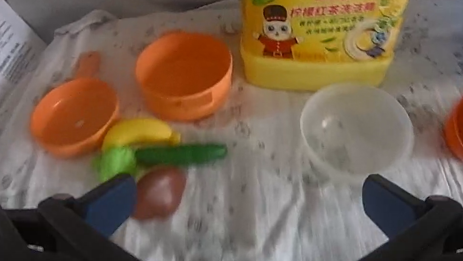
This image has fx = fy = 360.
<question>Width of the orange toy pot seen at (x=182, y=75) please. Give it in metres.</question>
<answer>0.094 m</answer>
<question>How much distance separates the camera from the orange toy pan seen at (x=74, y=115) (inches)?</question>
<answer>12.9 in</answer>
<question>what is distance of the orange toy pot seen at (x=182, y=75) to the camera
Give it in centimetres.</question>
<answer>35.6 cm</answer>
